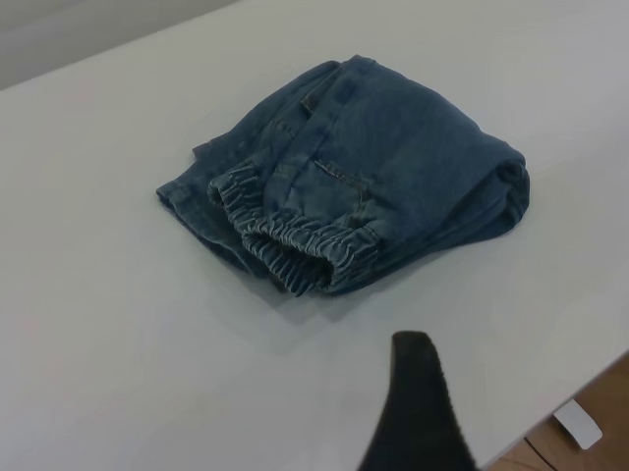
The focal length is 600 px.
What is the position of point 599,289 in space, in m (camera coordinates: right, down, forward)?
(0.226, 0.039, 0.494)

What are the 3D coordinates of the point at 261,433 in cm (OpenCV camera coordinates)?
(-4.1, 13.3, 42.1)

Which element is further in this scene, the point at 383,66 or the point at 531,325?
the point at 383,66

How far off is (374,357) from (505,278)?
0.441 ft

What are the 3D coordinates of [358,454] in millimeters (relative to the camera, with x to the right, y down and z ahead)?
(25, 145, 411)

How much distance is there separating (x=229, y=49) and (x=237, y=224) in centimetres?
29.2

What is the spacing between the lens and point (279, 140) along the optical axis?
53.4cm

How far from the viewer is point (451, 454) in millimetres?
83

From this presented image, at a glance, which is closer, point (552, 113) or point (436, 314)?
point (436, 314)

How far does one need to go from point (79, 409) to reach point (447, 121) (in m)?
0.379

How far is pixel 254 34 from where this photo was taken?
0.706 m

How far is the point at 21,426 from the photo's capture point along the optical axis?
0.425m

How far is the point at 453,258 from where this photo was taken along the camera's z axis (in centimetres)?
51.2

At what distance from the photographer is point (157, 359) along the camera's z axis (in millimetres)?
456

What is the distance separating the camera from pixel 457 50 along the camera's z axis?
0.693 m

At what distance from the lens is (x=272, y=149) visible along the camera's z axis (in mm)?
525

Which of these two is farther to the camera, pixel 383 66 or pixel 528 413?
pixel 383 66

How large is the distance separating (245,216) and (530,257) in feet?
0.798

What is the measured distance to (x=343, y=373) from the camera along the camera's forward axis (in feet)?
1.467

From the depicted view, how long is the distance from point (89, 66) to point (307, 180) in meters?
0.317

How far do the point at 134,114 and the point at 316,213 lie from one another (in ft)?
0.860
